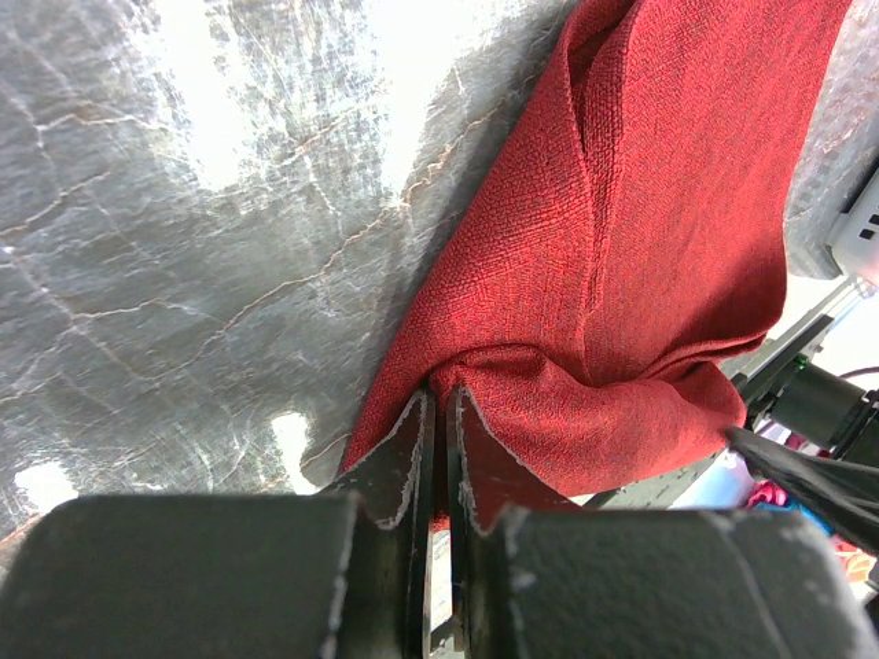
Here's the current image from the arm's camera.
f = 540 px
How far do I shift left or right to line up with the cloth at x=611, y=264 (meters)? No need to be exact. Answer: 0.06 right
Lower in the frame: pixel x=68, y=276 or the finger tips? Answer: the finger tips
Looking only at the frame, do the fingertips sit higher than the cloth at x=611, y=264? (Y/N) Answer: N
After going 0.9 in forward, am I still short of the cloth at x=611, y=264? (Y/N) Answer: Y
